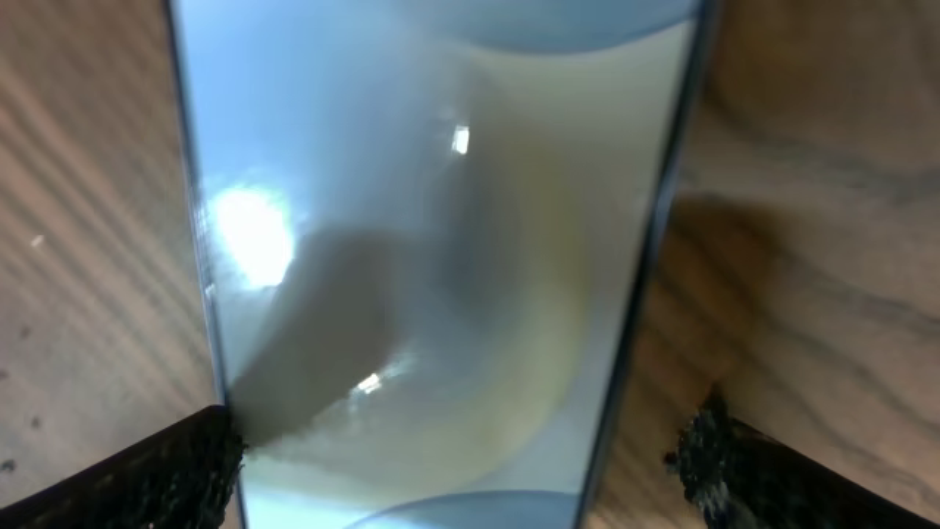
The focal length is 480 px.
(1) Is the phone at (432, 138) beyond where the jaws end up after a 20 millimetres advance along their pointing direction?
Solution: No.
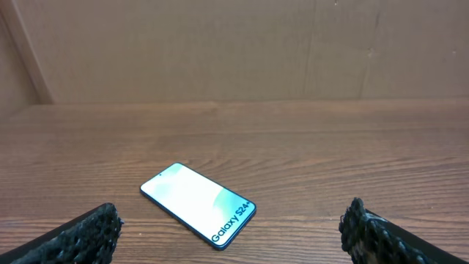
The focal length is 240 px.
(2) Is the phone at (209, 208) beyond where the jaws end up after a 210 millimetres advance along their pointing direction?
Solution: No.
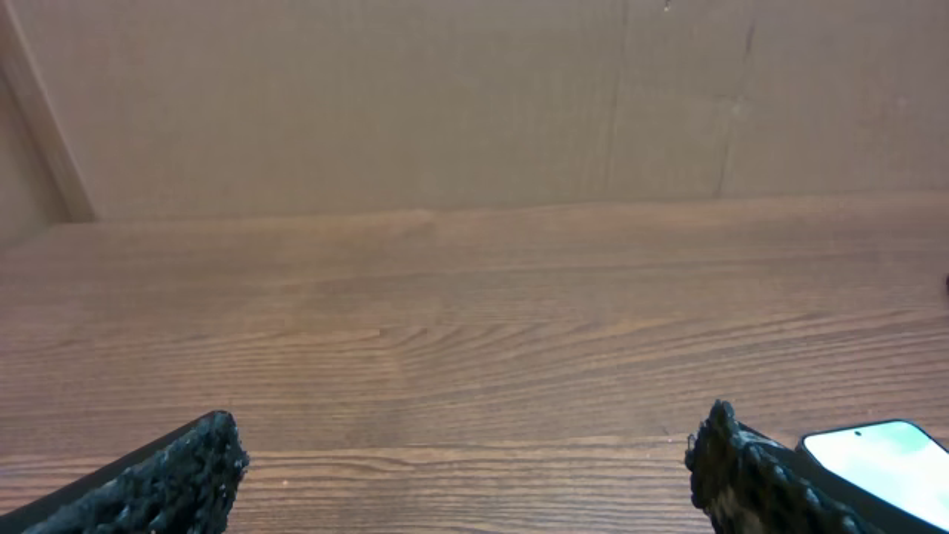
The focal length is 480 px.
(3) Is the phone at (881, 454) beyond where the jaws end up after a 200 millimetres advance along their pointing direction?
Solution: No.
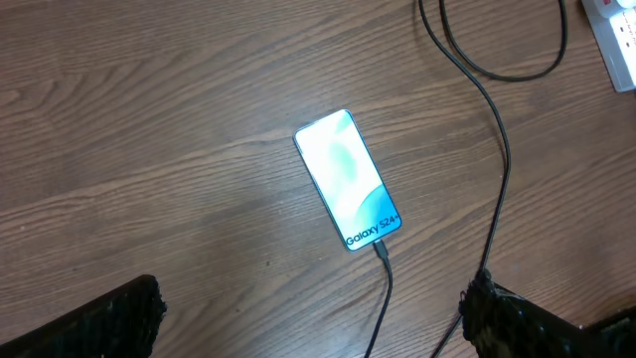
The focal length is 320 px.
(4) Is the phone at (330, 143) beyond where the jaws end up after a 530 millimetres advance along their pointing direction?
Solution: No.
